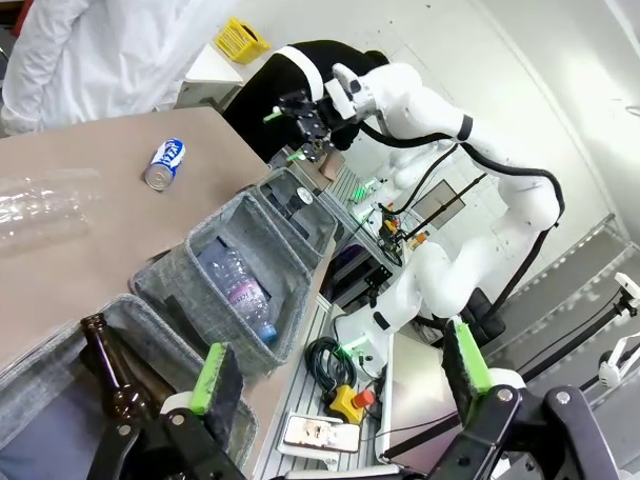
Operator: Check the photo: how much farther is the point at (495, 23) than the blue can at (166, 161)?
Robot: Close to 192.5 cm.
Operator: More than 540 cm between the camera and the point at (415, 35)? Write 1 for yes and 0 for no.
Robot: 0
Operator: How far is the point at (603, 273) from me, looking through this camera?
Robot: Looks like 283.4 cm.
Operator: Which one is deeper in the image, the point at (336, 345) or the point at (83, 186)?
Robot: The point at (336, 345) is the farther one.
Operator: dist the point at (415, 35) to the blue can at (166, 161)?
Robot: Around 283.5 cm.
Operator: How much distance separates the camera from the point at (211, 3)?
Robot: Roughly 69.2 cm.
Operator: Give me the depth of the point at (359, 435).
Robot: Its depth is about 69.8 cm.
